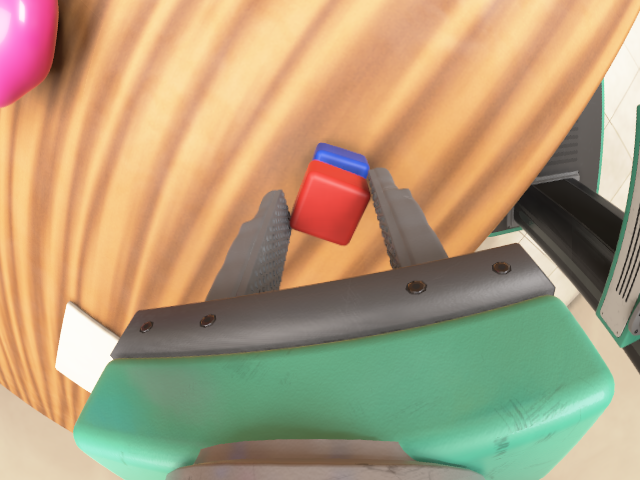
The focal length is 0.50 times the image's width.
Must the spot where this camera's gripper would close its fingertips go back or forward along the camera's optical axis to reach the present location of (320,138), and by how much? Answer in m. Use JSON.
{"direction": "forward", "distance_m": 0.030}

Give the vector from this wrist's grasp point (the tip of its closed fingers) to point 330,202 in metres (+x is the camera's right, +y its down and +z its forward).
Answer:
(0.000, 0.005, -0.019)

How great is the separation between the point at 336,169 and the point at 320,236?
0.126 ft

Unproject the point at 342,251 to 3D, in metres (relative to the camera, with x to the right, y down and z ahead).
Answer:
(0.018, 0.009, 0.260)

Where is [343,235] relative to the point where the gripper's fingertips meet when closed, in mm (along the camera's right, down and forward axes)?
(8, 22, -9)

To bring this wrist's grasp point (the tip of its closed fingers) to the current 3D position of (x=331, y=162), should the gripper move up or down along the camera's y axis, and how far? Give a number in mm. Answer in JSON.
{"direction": "up", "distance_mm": 24}

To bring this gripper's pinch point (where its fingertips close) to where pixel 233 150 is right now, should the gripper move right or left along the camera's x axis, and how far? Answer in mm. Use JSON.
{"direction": "left", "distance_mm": 67}

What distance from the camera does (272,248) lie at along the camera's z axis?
139 mm

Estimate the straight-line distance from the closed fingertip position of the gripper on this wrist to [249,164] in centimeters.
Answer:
7.6

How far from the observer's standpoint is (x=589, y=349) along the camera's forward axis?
0.129 ft

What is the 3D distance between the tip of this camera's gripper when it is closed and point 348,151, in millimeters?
47

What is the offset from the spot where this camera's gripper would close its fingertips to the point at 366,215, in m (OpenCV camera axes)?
(0.030, 0.006, 0.059)

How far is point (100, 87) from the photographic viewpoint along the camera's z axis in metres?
0.19

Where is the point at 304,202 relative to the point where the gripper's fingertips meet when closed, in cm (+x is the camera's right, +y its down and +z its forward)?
(-1.3, 0.5, -1.8)

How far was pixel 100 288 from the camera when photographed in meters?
0.29

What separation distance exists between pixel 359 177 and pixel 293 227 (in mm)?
47

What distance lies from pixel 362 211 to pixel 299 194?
3.4 cm

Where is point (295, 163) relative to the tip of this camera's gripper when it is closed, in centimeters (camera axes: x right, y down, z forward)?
(-2.3, -3.0, 4.0)

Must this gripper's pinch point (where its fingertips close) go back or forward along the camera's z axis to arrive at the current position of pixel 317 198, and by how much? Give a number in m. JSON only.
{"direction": "back", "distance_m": 0.020}

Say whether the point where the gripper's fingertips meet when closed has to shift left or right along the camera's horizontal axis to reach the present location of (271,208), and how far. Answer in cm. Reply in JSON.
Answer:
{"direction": "left", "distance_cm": 2.9}
